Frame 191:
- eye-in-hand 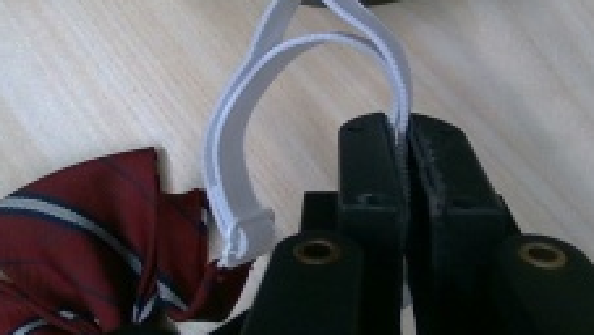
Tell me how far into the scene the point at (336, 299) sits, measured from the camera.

approx. 6.4 cm

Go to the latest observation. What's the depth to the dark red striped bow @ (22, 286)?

approx. 18.1 cm

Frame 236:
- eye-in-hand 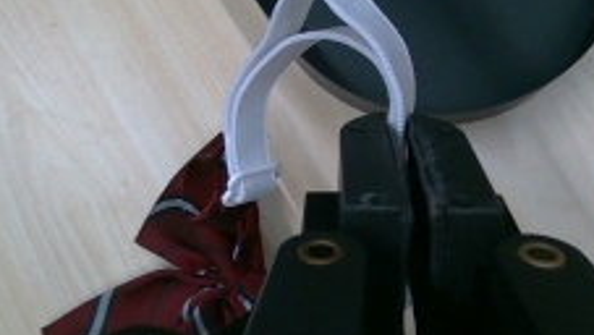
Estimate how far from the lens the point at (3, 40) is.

approx. 26.8 cm

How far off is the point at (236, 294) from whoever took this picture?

approx. 23.2 cm

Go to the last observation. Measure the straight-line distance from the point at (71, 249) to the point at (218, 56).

approx. 10.4 cm

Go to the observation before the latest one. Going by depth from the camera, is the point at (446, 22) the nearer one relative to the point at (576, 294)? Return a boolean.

false

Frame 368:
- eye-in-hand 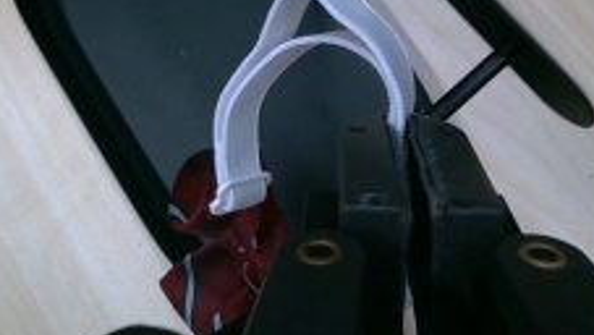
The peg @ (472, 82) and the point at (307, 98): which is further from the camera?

the point at (307, 98)

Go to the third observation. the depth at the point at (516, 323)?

approx. 6.2 cm

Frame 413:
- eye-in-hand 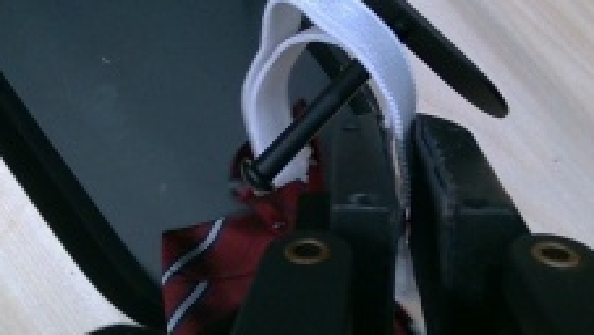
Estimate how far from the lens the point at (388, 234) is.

approx. 7.6 cm

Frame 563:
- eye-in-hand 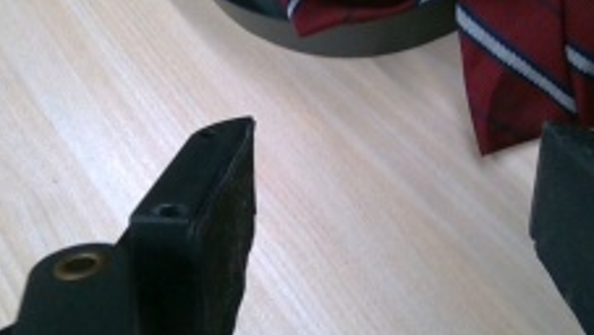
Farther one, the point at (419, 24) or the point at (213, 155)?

the point at (419, 24)

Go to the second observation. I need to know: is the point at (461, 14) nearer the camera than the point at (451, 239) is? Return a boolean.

false

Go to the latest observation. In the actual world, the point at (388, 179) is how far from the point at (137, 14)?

approx. 12.1 cm

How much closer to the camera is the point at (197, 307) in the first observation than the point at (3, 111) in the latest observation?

5.5 cm

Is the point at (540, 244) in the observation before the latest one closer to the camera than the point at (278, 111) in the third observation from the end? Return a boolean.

true

